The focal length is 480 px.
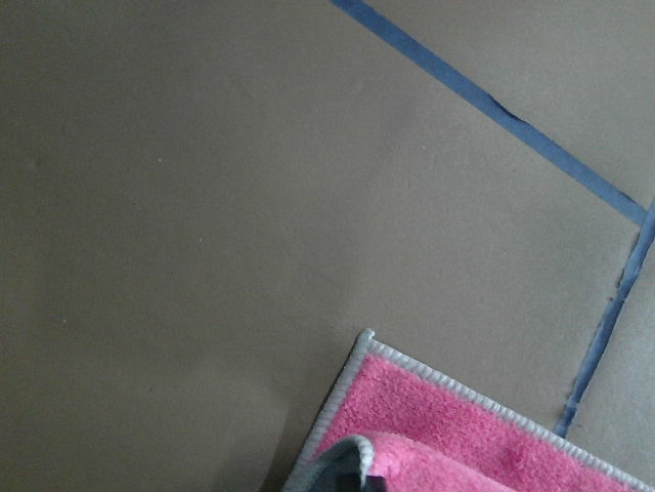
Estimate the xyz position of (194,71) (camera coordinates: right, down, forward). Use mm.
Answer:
(-57, -76, 205)

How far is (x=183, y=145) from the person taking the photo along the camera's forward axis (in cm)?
20.1

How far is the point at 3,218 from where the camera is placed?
7.22 inches

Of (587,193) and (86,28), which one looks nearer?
(86,28)

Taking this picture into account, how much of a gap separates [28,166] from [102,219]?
3.5cm

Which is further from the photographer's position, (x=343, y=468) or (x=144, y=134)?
(x=144, y=134)

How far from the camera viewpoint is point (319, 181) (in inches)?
8.44

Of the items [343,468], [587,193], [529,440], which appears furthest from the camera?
[587,193]

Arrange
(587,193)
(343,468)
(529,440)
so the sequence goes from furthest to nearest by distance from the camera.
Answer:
(587,193) → (529,440) → (343,468)

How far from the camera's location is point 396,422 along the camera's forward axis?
21.2 centimetres

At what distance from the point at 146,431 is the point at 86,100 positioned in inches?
5.33

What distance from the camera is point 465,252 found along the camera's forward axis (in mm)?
229

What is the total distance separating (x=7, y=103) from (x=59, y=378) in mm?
110

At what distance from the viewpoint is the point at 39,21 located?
0.628ft

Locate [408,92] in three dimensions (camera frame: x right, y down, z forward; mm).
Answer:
(39, -75, 228)

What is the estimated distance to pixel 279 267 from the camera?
0.680ft

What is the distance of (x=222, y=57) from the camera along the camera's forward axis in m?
0.208

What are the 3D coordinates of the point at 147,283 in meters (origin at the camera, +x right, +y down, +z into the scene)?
(-0.073, 0.014, 0.194)

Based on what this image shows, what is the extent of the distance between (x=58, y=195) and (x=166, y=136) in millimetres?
48

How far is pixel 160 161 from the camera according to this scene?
0.652 feet

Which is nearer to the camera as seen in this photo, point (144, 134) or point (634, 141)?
point (144, 134)

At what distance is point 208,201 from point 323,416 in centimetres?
10.4

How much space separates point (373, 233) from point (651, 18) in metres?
0.208
